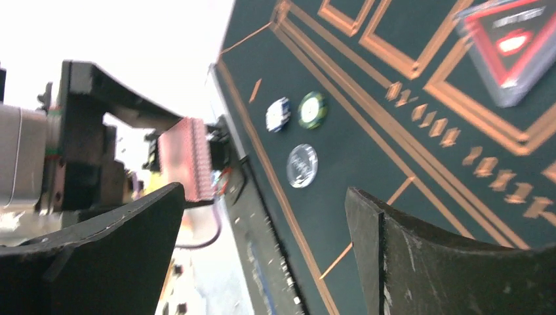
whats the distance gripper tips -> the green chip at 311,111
7.5 inches

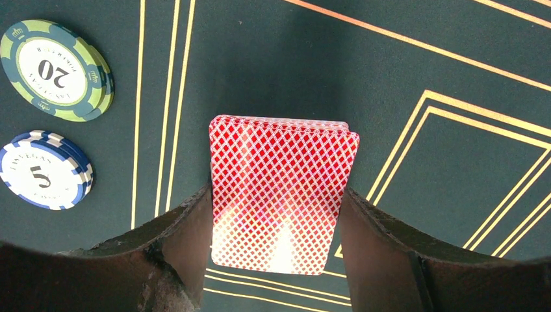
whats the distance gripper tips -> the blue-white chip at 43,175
4.6 inches

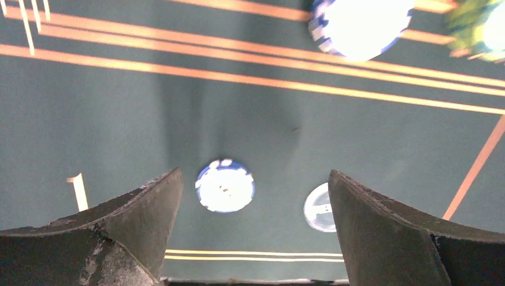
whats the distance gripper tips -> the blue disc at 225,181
1.4 inches

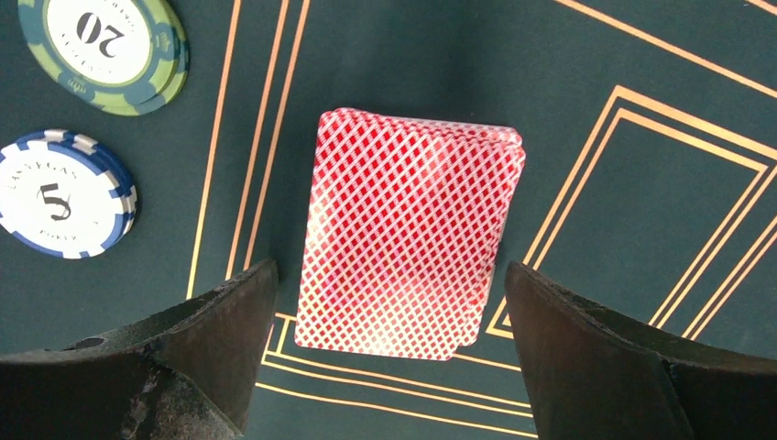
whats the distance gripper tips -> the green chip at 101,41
4.5 inches

